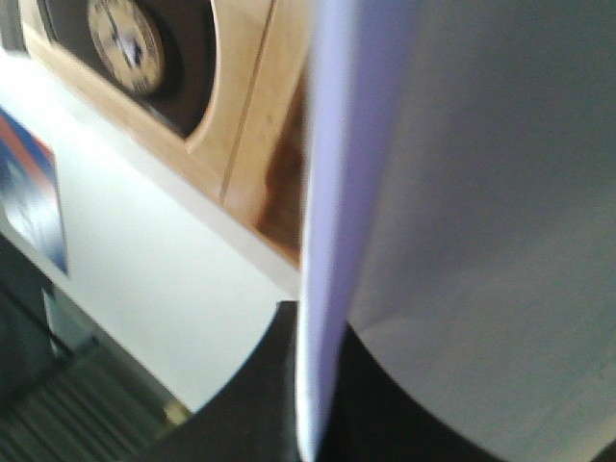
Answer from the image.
Q: The spot at pixel column 389, row 301 or the spot at pixel column 364, row 285, which one's closer?
A: spot at pixel column 364, row 285
Q: I want to know how far the spot at pixel column 533, row 237 is from the camera. (Unit: centimetres) Just the number.
A: 33.0
Q: I want the one farther from the camera, the spot at pixel column 567, row 211 or the spot at pixel column 278, row 402.
A: spot at pixel column 567, row 211
Q: Nearer to camera: the spot at pixel column 408, row 257, or the spot at pixel column 560, row 42?
A: spot at pixel column 560, row 42
Q: how far is it the spot at pixel column 278, row 402 to the spot at pixel column 560, row 42
(Unit: centimetres) Just the number.
A: 29.3
Q: Between the spot at pixel column 364, row 285 and the spot at pixel column 389, row 301, what's the distance? (Unit: centimetres) Just the number.
A: 6.0
Q: Estimate the true distance between the spot at pixel column 533, row 237 and the spot at pixel column 408, row 257. (Unit: centimetres) Just the number.
A: 8.6
